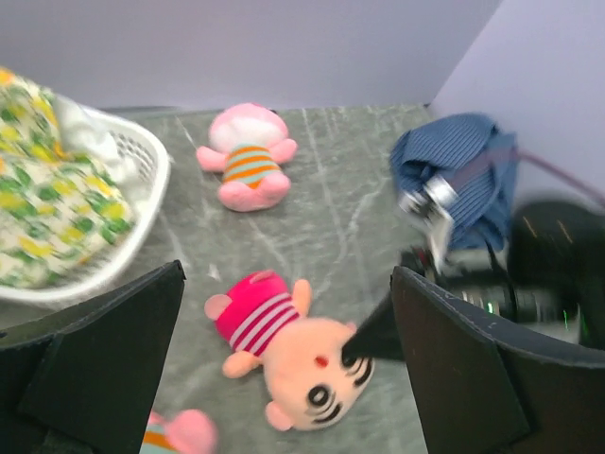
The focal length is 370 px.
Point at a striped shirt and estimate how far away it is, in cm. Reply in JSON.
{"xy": [250, 163], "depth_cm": 50.0}
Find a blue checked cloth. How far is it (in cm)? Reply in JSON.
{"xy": [440, 147], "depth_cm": 62.2}
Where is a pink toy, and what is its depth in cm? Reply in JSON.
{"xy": [190, 434], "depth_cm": 29.9}
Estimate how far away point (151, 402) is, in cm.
12.1
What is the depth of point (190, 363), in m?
0.400
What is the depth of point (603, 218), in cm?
25.9
